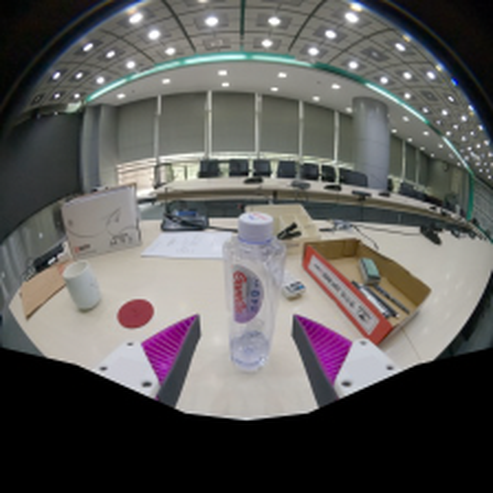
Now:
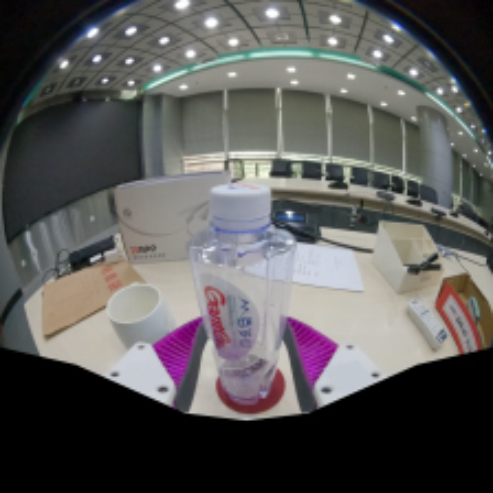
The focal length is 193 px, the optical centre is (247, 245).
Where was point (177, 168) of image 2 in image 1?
[111, 177]
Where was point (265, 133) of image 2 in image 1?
[194, 135]
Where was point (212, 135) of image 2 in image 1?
[144, 141]
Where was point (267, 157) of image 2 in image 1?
[195, 159]
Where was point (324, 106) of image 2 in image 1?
[254, 105]
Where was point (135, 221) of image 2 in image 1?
[75, 228]
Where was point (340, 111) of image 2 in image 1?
[270, 108]
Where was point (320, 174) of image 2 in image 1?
[247, 171]
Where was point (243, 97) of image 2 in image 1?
[175, 102]
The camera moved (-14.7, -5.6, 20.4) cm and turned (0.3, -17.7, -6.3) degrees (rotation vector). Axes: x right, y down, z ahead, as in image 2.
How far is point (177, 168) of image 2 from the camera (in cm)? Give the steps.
Same point in image 1: (111, 177)
Lens distortion: too large to triangulate
Depth by eye ≈ 447.9 cm
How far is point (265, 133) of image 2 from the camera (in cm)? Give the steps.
Same point in image 1: (194, 135)
Lens distortion: too large to triangulate
Depth by eye ≈ 431.3 cm
